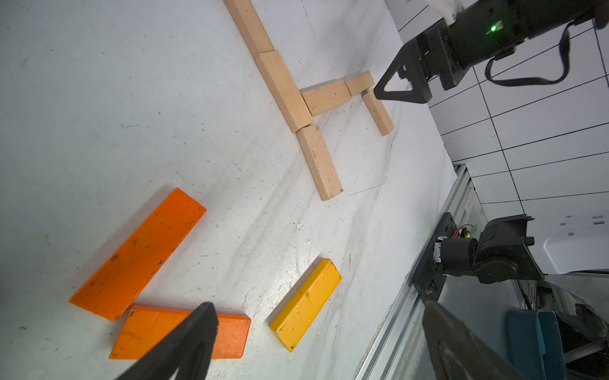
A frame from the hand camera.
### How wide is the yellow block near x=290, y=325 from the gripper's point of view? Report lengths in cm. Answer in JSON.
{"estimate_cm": 3.3}

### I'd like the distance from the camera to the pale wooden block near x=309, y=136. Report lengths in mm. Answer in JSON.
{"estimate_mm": 263}

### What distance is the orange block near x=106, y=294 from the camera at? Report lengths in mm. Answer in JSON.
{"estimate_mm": 139}

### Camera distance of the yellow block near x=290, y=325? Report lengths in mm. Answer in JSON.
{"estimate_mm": 208}

